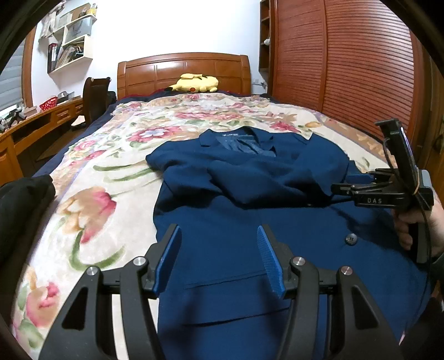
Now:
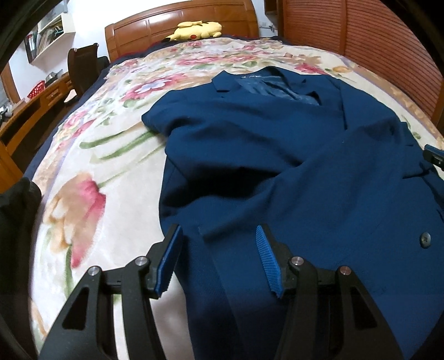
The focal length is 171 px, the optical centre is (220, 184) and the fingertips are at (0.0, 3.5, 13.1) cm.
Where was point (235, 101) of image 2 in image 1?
[211, 154]
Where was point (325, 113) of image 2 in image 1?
[277, 163]
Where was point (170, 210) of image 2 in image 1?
[160, 212]
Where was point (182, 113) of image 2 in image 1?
[174, 157]
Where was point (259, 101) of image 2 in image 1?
[228, 155]
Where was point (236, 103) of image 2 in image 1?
[212, 155]
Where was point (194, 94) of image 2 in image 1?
[184, 146]
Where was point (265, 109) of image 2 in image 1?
[230, 160]
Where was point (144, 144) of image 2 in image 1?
[146, 175]
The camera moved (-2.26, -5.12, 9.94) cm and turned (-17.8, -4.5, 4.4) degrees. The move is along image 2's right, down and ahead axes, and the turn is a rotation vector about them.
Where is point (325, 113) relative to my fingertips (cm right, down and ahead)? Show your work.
Match in image 1: (277, 163)
Lens distortion: too large to triangulate
Depth by eye ≈ 20.8 cm
Right of the camera ≈ 15.8 cm
Down from the camera ≈ -10.7 cm
From the fingertips = (right, down, depth) − fingertips = (15.8, -10.7, 20.8) − (0.0, 3.5, 13.1) = (15.8, -14.2, 7.7) cm
Is that point where the fingertips would close? no
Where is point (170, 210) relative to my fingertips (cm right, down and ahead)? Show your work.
Match in image 1: (160, 212)
Lens distortion: small
Corrected for the turn = (160, 212) rotated by (17.8, 4.5, -4.4) degrees = (175, 162)
Disparity in y = 162 − 210 = -48 px
Pixels from centre = 162 − 184 = -22 px
Depth = (focal length × move down − pixels from centre × move ahead) / disparity = (171 × (-5.12) − (-22) × 9.94) / (-48) = (-875.52 − (-218.68)) / (-48) = -656.84 / (-48) = 13.7 cm
Right of the camera ≈ -4.2 cm
Down from the camera ≈ 2.2 cm
From the fingertips = (right, down, depth) − fingertips = (-4.2, 2.2, 13.7) − (0.0, 3.5, 13.1) = (-4.2, -1.3, 0.6) cm
Is that point where the fingertips would close? maybe
